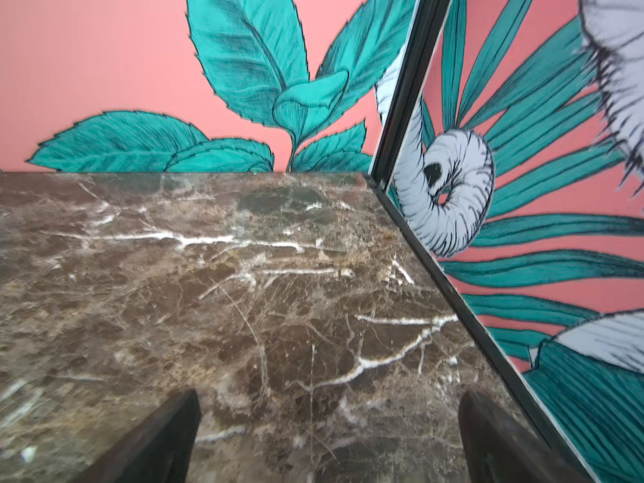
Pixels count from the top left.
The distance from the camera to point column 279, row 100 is 17 in.
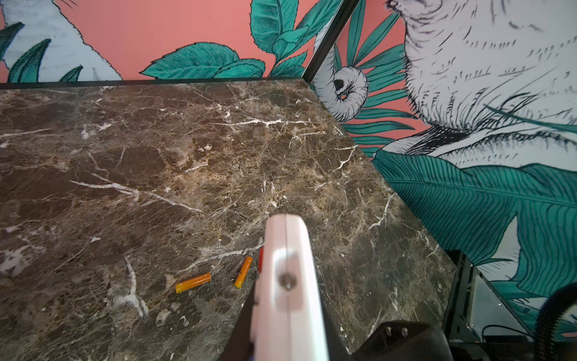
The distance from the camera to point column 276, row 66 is 26 in.
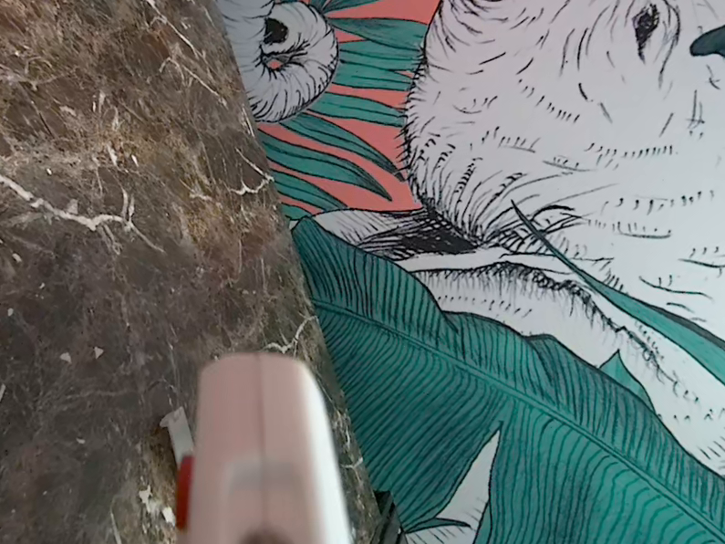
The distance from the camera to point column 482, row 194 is 32 in.
